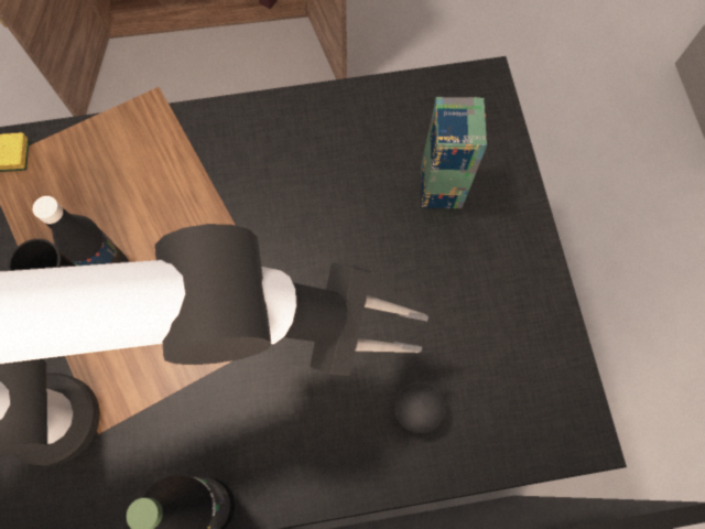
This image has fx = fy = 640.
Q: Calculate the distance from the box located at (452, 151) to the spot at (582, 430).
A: About 0.447 meters.
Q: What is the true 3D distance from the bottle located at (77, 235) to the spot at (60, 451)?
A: About 0.302 meters.
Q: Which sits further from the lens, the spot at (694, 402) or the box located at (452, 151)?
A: The spot at (694, 402).
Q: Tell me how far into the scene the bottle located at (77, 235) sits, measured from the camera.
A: About 0.857 meters.
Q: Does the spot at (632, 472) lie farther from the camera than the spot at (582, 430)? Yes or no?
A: Yes.
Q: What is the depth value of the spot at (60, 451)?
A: About 0.891 meters.
